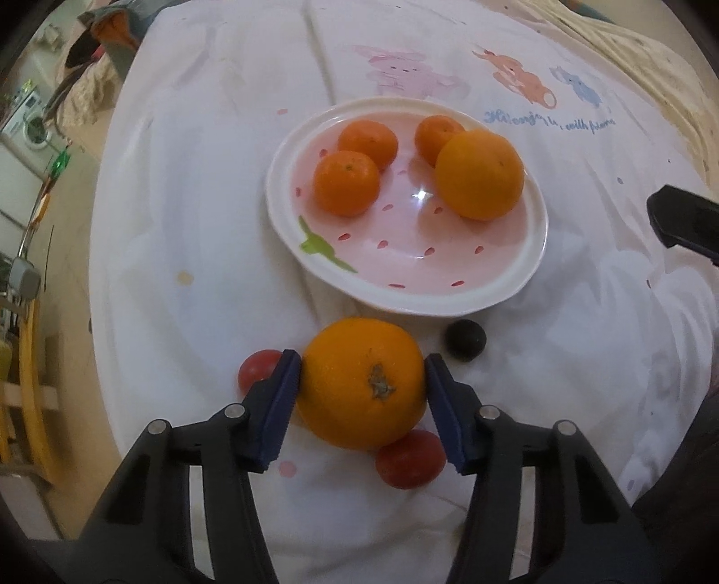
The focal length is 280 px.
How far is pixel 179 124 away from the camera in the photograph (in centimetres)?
18.3

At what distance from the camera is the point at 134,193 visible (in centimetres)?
16.1

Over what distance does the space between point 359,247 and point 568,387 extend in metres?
0.170

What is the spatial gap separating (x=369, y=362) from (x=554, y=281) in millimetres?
153

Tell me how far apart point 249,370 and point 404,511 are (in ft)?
0.370

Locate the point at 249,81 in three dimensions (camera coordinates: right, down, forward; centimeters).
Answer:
(-12.6, -23.1, 22.8)

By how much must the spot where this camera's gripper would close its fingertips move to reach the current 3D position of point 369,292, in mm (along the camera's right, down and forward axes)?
(4, -33, 9)

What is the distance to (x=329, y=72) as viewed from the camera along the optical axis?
0.777 feet

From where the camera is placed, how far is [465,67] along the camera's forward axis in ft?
0.833

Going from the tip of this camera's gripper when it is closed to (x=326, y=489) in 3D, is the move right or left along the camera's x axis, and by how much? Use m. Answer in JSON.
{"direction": "left", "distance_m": 0.019}

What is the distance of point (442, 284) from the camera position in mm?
160

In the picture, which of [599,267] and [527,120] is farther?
[527,120]

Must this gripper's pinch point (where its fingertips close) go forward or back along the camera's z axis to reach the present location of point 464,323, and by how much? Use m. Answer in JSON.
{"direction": "forward", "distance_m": 0.023}

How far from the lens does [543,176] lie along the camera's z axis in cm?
19.6

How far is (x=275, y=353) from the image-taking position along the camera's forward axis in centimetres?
13.0

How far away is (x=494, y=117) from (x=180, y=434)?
1.086ft

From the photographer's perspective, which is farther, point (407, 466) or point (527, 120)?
point (527, 120)

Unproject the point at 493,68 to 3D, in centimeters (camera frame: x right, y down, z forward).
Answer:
(18.0, -30.0, 25.7)

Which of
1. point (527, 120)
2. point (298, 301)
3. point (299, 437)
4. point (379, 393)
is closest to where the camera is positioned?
point (379, 393)

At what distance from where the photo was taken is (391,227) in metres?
0.184

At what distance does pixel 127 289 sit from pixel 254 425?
144 mm

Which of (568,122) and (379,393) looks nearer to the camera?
(379,393)

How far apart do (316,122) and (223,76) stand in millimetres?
185

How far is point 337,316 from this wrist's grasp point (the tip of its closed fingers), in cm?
3.5

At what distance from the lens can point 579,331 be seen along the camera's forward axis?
0.152 m

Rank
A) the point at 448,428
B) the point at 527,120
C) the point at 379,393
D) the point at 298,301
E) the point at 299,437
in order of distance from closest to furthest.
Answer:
the point at 448,428 < the point at 379,393 < the point at 299,437 < the point at 298,301 < the point at 527,120

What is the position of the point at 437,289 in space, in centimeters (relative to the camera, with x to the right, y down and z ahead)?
(4.3, 0.1, 15.4)
